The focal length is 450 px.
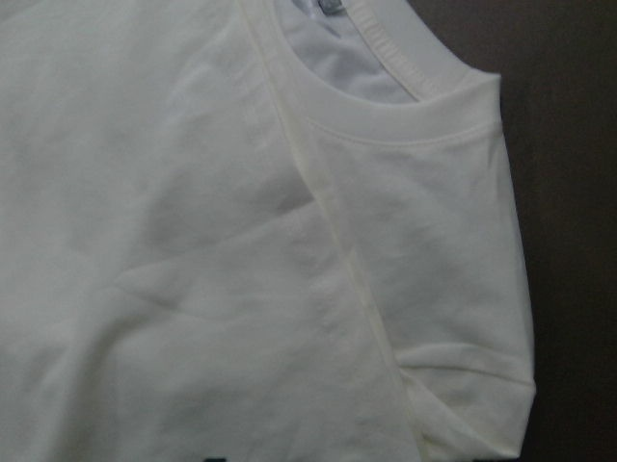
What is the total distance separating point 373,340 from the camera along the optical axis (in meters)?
0.207

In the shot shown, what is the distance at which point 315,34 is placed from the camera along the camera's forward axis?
0.239 metres

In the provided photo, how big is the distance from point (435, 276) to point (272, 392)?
95mm

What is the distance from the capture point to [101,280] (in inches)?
9.89

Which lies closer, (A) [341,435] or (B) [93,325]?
(A) [341,435]

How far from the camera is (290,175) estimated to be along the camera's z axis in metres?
0.231

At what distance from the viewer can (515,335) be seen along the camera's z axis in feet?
0.630

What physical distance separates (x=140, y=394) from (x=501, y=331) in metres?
0.180

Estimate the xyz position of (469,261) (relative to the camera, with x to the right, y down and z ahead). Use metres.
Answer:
(0.072, 0.014, 0.202)

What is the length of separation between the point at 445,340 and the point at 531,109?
0.372 feet

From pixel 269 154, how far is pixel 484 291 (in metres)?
0.126

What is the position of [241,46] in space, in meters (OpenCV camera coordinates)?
(-0.038, -0.103, 0.250)

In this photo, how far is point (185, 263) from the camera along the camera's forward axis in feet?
0.784

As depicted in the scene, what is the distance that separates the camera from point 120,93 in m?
0.267

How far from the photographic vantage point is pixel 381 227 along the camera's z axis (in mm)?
215

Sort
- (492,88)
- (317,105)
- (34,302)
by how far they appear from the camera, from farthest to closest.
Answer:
(34,302) > (317,105) > (492,88)

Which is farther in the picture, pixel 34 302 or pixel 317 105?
pixel 34 302

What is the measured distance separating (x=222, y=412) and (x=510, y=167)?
0.181 m

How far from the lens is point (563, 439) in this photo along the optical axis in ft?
0.600

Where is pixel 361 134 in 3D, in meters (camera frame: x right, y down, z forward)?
(0.026, -0.048, 0.224)

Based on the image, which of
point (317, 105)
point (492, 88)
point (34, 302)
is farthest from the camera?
point (34, 302)

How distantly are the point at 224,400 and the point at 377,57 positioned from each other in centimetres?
19.0
